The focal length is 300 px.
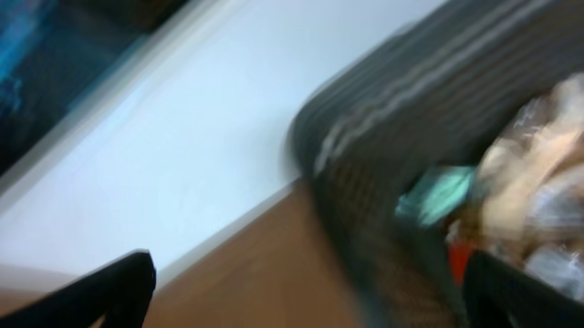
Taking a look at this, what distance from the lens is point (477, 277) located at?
0.073 meters

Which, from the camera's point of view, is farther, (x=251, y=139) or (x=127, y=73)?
(x=251, y=139)

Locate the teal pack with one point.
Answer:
(443, 193)

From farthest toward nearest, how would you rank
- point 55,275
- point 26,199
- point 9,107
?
1. point 55,275
2. point 26,199
3. point 9,107

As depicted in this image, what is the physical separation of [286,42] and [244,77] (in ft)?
0.271

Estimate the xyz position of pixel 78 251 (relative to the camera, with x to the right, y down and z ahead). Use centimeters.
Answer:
(-44.7, 18.0, 60.7)

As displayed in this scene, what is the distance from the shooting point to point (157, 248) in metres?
0.682

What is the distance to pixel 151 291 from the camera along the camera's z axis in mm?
95

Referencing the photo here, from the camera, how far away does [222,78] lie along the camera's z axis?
0.448 meters

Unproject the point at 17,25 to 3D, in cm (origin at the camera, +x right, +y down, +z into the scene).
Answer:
(-35.6, -17.8, 37.9)

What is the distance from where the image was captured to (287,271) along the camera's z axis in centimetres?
56.4

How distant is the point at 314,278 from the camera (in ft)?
1.740

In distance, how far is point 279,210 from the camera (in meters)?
0.644

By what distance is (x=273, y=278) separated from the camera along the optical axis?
574 mm

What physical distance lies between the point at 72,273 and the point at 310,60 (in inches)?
26.84

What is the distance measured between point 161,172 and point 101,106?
149 millimetres

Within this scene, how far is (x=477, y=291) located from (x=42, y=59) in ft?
1.797

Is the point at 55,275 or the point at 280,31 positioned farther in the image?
the point at 55,275
